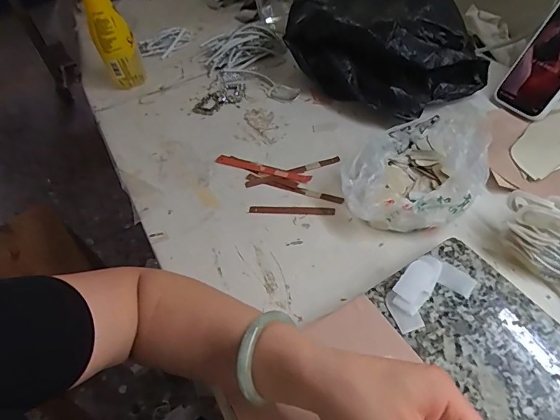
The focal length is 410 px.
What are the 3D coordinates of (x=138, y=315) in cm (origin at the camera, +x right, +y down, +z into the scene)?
(-11.7, 8.7, 34.7)

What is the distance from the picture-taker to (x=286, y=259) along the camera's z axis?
1.568 feet

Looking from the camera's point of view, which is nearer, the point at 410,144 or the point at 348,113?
the point at 410,144

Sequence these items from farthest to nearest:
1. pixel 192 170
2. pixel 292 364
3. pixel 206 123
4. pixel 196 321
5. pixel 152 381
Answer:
pixel 152 381 > pixel 206 123 > pixel 192 170 > pixel 196 321 > pixel 292 364

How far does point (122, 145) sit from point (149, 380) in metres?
0.764

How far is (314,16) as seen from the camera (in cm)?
62.0

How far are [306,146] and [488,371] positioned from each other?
0.367 meters

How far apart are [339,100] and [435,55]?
0.152m

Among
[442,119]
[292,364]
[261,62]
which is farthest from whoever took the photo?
[261,62]

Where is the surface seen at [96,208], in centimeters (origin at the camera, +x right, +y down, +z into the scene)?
(-68.0, -0.6, 155.1)

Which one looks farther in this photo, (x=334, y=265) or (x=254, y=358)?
(x=334, y=265)

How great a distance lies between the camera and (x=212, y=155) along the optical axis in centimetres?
61.2

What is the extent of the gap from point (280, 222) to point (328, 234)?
61 mm

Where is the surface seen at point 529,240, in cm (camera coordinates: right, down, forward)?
(25.1, 3.0, 40.8)

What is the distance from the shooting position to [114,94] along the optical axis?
2.534 ft

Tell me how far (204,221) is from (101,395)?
0.860m

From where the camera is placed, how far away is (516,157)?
0.512 m

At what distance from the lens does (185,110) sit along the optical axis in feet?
2.286

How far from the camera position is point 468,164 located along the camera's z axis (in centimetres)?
44.6

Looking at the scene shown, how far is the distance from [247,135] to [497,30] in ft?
1.654

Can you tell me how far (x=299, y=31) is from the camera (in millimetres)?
627

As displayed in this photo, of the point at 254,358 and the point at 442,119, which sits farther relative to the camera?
the point at 442,119

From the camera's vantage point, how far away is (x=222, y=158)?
599 mm
